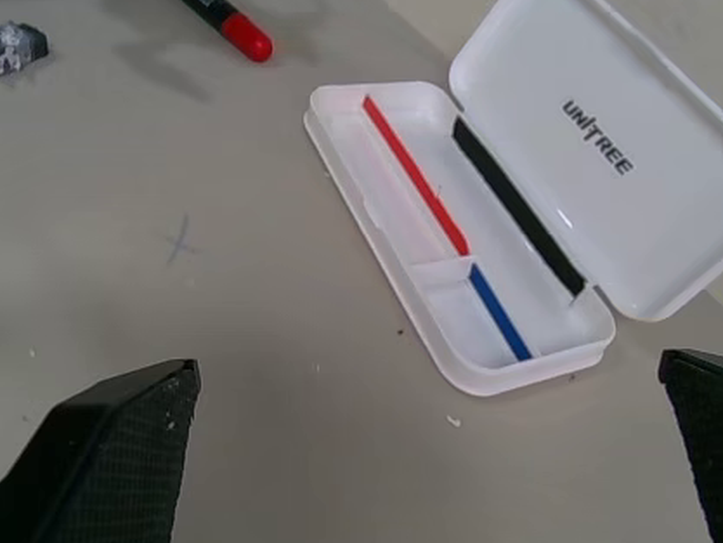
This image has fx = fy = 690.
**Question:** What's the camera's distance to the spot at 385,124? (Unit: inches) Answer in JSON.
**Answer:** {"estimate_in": 15.0}

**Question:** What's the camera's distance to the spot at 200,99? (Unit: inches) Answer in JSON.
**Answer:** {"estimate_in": 14.5}

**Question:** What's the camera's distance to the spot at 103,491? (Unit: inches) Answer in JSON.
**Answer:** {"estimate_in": 2.7}

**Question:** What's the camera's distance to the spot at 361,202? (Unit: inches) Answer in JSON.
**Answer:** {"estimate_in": 12.5}

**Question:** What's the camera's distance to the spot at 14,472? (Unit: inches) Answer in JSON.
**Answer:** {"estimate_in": 2.6}

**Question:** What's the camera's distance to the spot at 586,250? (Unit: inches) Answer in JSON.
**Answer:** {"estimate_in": 12.6}

